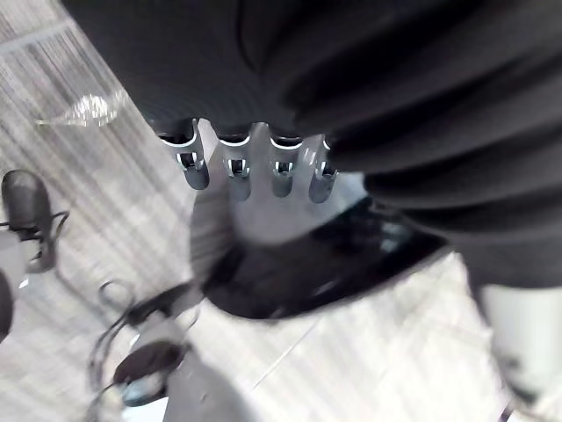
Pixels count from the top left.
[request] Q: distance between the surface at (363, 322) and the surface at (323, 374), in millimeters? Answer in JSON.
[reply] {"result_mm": 258}
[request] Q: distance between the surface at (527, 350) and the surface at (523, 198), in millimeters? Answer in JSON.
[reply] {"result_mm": 112}
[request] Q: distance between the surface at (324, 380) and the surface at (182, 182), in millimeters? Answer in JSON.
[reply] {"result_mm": 910}
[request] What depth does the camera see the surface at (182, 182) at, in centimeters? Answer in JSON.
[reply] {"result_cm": 62.4}
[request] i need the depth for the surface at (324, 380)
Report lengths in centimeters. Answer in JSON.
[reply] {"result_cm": 103.6}
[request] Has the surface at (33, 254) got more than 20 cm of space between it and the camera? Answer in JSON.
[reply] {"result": true}
